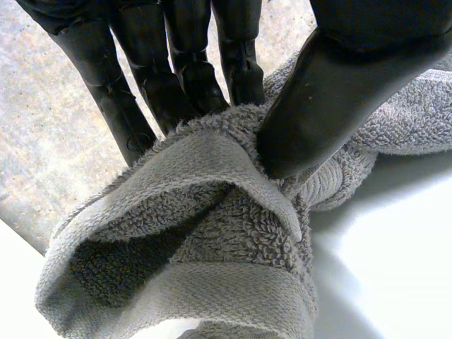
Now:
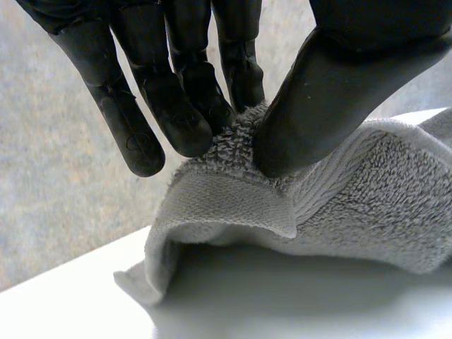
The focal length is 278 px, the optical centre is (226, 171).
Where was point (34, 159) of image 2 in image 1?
[60, 116]
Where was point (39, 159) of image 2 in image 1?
[64, 115]
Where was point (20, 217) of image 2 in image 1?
[68, 170]
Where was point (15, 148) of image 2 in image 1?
[40, 109]
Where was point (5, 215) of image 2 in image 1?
[56, 170]
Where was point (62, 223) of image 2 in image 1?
[104, 168]
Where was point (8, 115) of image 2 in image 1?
[23, 79]
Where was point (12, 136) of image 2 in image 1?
[34, 99]
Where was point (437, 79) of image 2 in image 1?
out of view
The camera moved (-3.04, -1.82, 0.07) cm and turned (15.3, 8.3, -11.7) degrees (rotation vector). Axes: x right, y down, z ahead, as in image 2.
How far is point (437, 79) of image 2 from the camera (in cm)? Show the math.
Same point in image 1: out of view, so can't triangulate
Estimated depth ≈ 101.8 cm
